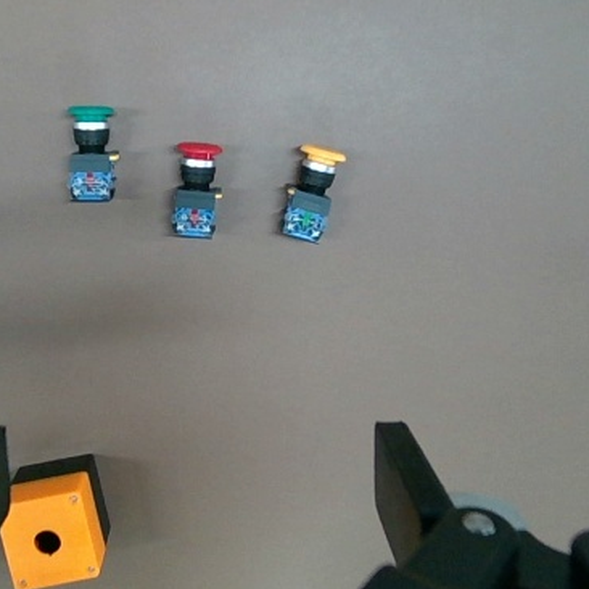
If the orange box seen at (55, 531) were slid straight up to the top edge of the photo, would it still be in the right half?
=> No
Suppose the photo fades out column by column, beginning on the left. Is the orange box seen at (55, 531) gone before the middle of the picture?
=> Yes
